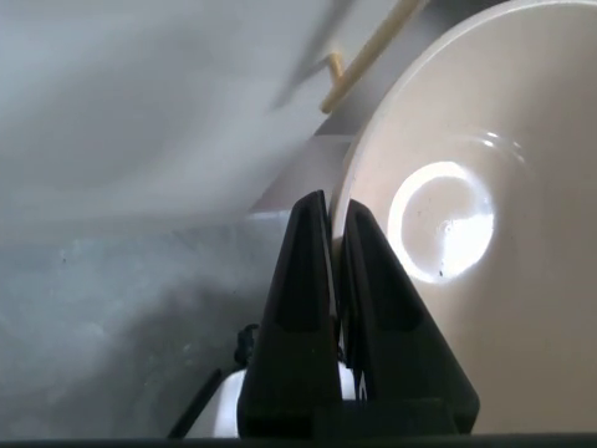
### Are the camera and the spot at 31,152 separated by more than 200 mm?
Yep

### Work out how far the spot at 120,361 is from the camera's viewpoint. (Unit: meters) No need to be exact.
I'd estimate 0.69 m.

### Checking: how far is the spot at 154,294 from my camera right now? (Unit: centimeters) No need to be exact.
Approximately 74 cm.

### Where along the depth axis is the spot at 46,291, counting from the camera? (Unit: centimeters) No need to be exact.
Around 67 cm.

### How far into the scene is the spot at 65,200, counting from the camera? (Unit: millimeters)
Depth: 458 mm.

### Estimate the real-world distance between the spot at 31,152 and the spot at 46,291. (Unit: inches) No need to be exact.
They're about 17 in apart.

